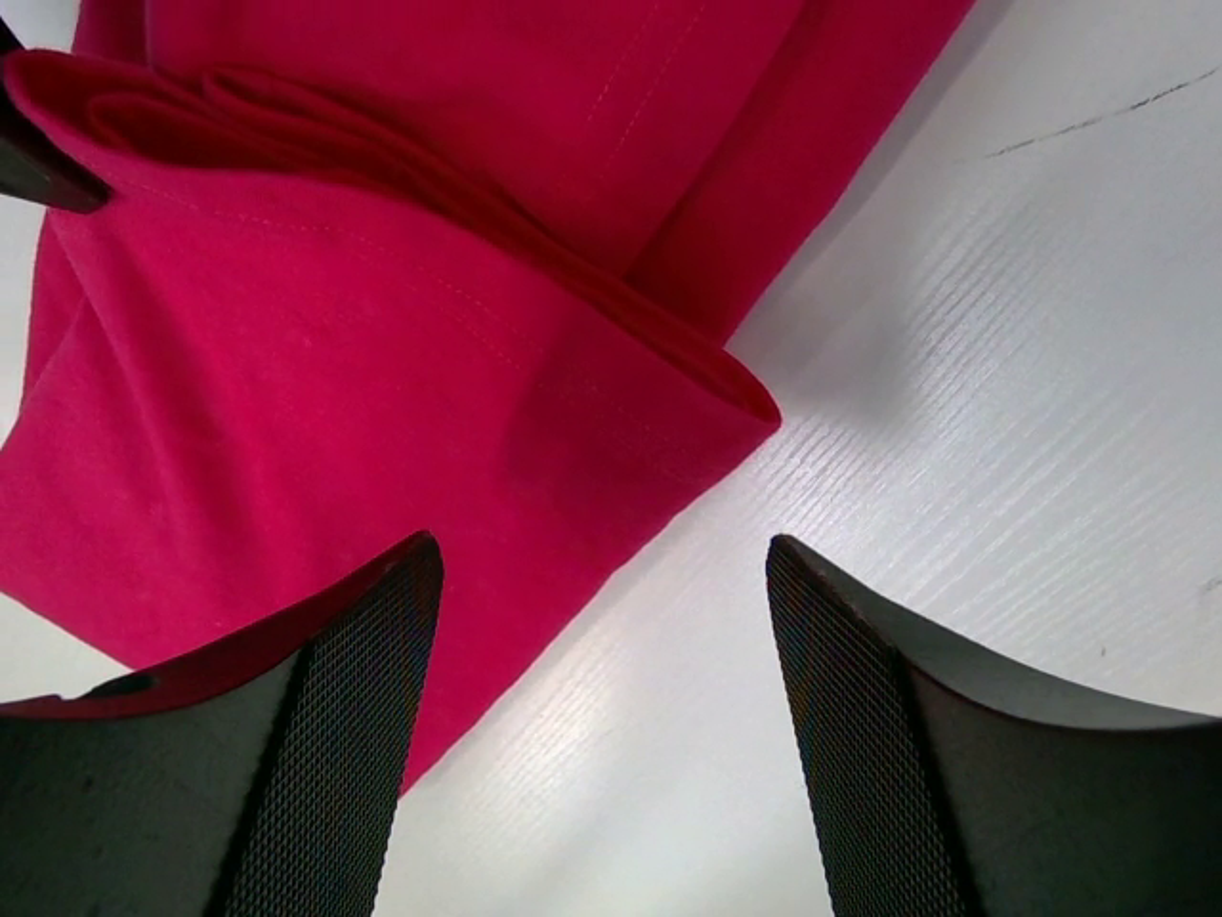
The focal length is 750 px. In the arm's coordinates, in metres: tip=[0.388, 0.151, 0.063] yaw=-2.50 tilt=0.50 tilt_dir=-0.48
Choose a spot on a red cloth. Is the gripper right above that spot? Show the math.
Red cloth: at (422, 262)
Going straight down, the gripper lands at: (625, 494)
Error right in the picture ≈ -0.039 m
Error up in the picture ≈ 0.051 m
Picture right, in the arm's axes = (cos(yaw), sin(yaw)) = (cos(-2.50), sin(-2.50)) = (-0.801, -0.598)
Picture up, in the arm's axes = (-sin(yaw), cos(yaw)) = (0.598, -0.801)
Move = error right * picture right + error up * picture up = -0.039 * (-0.801, -0.598) + 0.051 * (0.598, -0.801) = (0.062, -0.018) m
New position = tip + move = (0.388, 0.151) + (0.062, -0.018) = (0.450, 0.133) m
Distance to move = sqrt(0.062^2 + (-0.018)^2) = 0.065 m
Lined up (within 0.02 m)? 0.065 >= 0.02, so no
